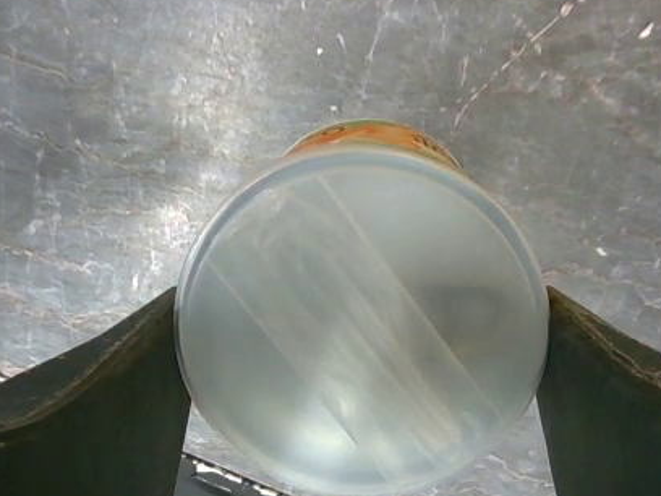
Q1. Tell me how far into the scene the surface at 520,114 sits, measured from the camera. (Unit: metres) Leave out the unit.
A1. 0.280

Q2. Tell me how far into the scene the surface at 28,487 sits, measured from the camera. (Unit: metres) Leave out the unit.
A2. 0.077

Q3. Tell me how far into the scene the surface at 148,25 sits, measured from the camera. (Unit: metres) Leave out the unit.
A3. 0.290

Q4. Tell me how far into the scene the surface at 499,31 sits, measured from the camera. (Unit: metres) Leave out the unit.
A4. 0.272

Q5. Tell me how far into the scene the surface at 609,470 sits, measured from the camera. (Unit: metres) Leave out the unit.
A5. 0.099

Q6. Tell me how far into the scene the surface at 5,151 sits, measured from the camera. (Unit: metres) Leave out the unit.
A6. 0.313

